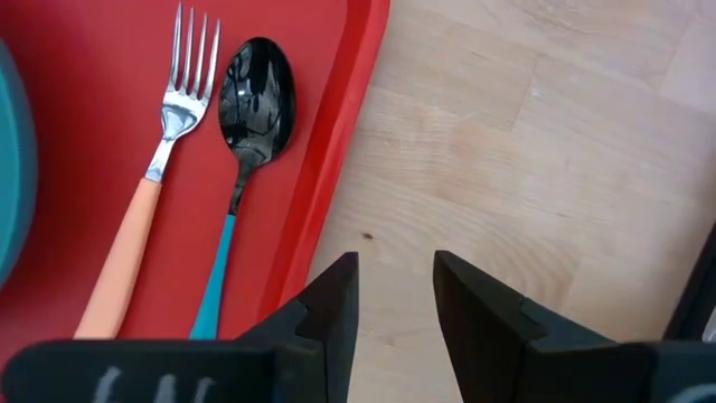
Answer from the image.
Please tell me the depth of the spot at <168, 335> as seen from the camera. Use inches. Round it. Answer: 8
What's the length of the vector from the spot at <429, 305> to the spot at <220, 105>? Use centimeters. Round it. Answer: 16
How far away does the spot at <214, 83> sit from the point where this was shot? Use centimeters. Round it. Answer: 19
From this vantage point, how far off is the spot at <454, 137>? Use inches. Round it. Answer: 8
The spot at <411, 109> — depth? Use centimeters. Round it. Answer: 20
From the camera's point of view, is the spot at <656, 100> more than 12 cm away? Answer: yes
